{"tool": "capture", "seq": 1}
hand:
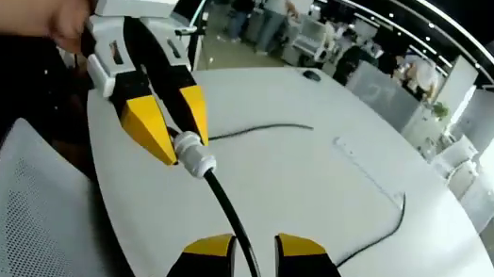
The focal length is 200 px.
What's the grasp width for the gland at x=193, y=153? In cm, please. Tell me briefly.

1.9 cm

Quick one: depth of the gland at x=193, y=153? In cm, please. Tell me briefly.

Around 12.2 cm.

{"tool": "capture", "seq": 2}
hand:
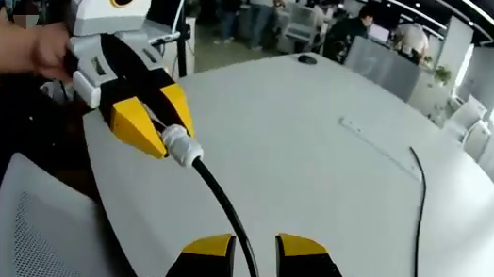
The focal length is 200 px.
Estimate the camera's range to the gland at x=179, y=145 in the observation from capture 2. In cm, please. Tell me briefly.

Roughly 12.3 cm from the viewpoint.

